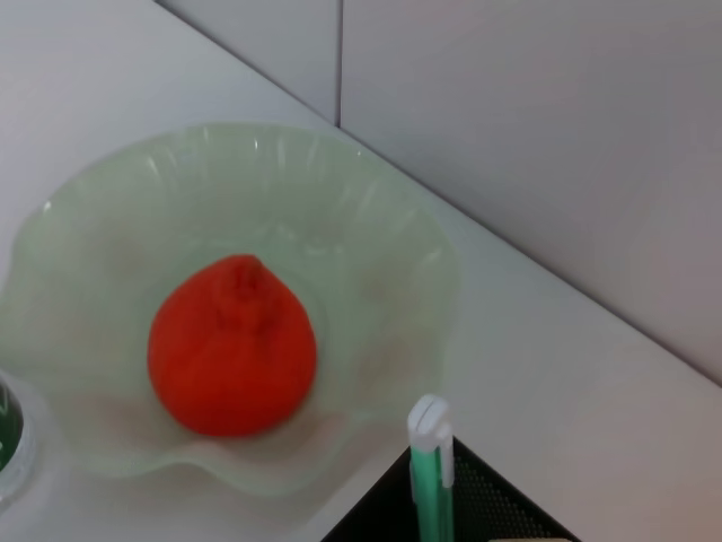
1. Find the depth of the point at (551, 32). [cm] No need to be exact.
The point at (551, 32) sits about 32 cm away.
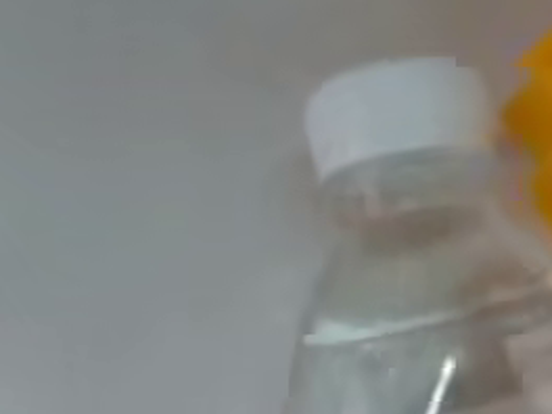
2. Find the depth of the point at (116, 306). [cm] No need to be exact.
The point at (116, 306) sits about 24 cm away.
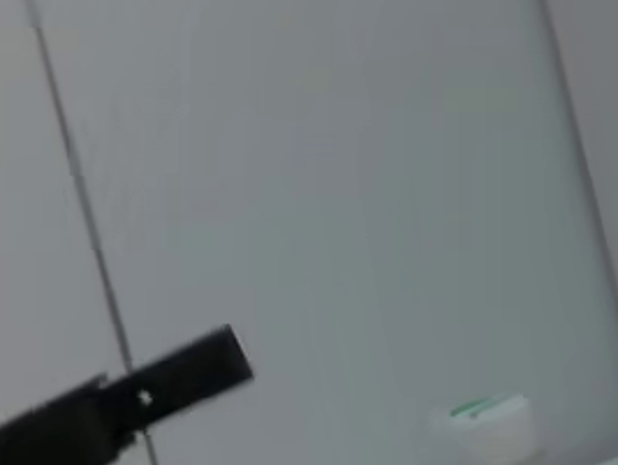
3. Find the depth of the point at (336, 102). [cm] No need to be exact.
The point at (336, 102) sits about 94 cm away.
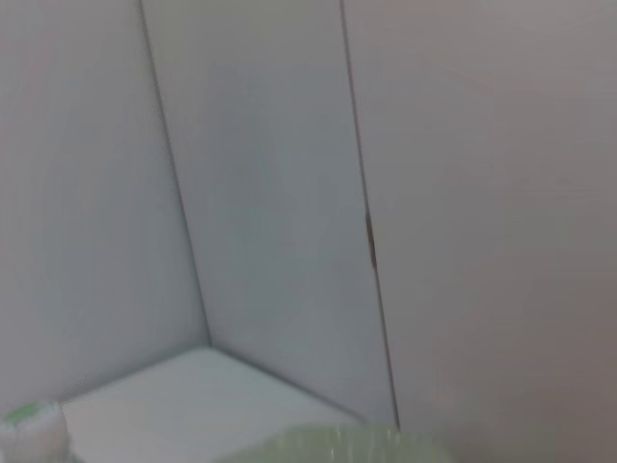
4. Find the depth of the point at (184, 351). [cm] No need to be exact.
The point at (184, 351) sits about 85 cm away.
